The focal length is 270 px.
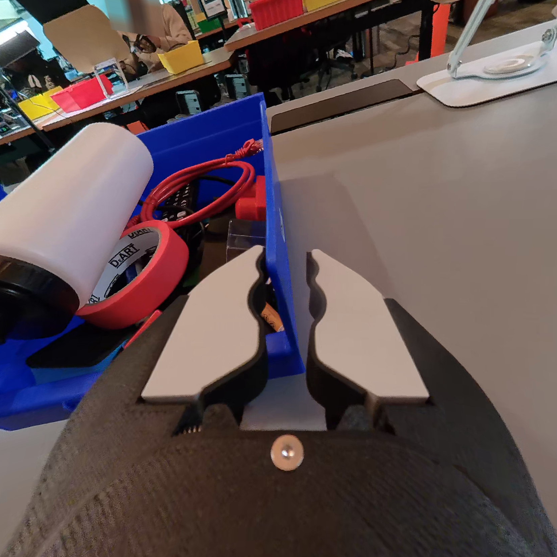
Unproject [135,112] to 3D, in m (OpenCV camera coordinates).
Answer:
(-0.837, -0.988, 1.611)

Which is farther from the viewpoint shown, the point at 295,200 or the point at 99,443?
the point at 295,200

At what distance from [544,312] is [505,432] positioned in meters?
0.160

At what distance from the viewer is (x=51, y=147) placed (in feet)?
5.519

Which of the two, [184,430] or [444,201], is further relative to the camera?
[444,201]

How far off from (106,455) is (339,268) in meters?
0.087

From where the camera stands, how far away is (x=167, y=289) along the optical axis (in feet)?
0.679

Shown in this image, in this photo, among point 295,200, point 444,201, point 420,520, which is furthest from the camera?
point 295,200

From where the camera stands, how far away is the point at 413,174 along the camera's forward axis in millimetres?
291

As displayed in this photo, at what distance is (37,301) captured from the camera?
0.157m

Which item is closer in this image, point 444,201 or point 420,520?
point 420,520

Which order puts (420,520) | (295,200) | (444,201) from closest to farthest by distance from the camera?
1. (420,520)
2. (444,201)
3. (295,200)

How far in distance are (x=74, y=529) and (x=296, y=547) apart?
3.4 cm

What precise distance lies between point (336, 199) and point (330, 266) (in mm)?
216

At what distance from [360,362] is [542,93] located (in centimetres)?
48.1

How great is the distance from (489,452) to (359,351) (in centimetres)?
3.2

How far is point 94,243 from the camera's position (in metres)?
0.191

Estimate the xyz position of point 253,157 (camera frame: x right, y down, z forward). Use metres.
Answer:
(-0.029, -0.149, 0.326)

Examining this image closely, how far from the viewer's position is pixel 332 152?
0.376 meters

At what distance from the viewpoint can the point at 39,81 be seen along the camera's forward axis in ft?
7.228

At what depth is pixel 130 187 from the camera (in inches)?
9.28

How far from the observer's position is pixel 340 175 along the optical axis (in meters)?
0.333

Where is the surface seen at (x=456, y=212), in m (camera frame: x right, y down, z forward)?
(0.163, -0.061, 0.236)
